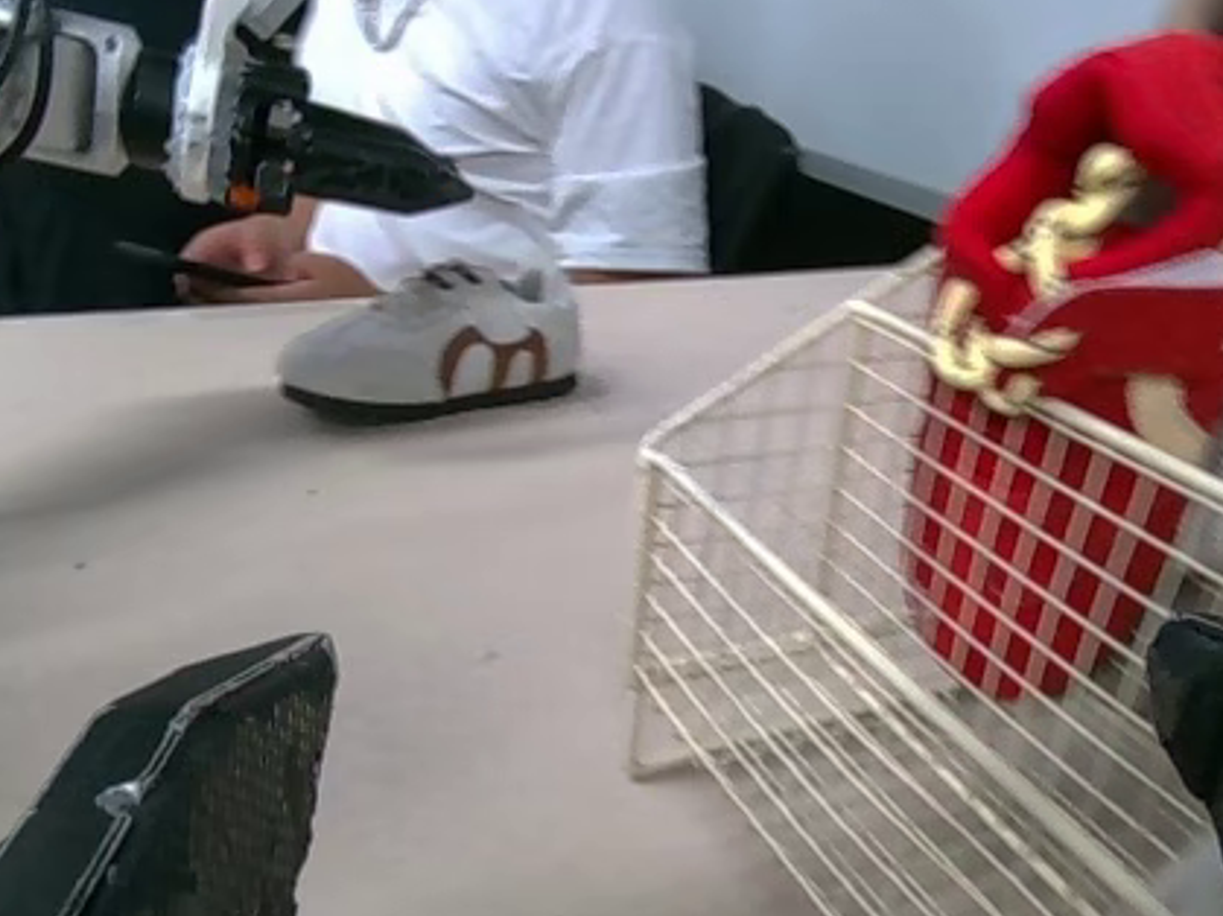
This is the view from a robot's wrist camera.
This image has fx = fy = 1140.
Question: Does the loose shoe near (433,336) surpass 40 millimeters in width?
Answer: Yes.

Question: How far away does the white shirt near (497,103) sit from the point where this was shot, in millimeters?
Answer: About 989 millimeters.

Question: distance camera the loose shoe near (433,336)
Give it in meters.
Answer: About 0.549 meters.

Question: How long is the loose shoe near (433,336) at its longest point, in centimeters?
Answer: About 14.8 centimeters.

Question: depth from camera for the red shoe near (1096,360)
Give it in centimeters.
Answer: About 23.8 centimeters.

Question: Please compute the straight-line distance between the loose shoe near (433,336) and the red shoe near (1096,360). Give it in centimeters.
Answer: About 37.5 centimeters.

